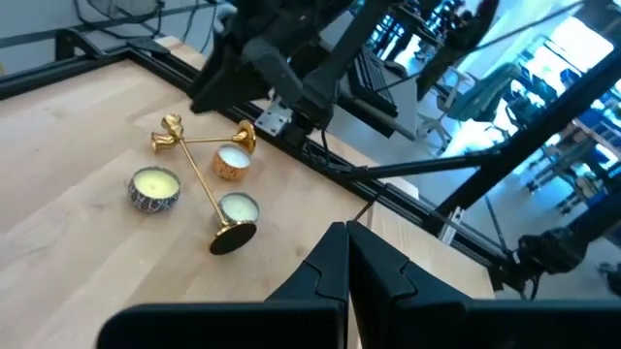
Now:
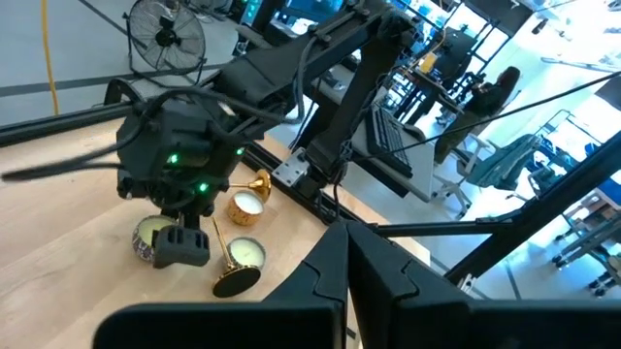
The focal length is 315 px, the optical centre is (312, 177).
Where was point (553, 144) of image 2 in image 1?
[530, 73]
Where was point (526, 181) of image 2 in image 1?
[503, 112]
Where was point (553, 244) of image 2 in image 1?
[527, 171]
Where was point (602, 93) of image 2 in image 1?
[579, 15]
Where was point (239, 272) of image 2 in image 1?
[234, 229]
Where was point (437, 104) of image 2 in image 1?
[415, 37]
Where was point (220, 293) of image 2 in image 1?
[217, 250]
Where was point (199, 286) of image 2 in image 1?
[195, 246]
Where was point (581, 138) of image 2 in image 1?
[558, 64]
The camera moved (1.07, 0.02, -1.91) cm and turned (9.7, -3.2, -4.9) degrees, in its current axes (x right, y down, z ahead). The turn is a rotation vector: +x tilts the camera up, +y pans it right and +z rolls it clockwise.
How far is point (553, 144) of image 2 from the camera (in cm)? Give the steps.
Match in image 1: (530, 73)
Lens distortion: small
Without the rotation = (530, 73) rotated by (-9.7, 3.2, 4.9) degrees = (554, 146)
Parallax in y = 146 - 144 = 2 px, too small to triangulate
Depth ≈ 406.7 cm
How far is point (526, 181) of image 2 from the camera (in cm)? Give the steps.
Match in image 1: (503, 112)
Lens distortion: small
Without the rotation = (503, 112) rotated by (-9.7, 3.2, 4.9) degrees = (527, 182)
Parallax in x = 527 - 526 = 1 px, too small to triangulate
Depth ≈ 408.1 cm
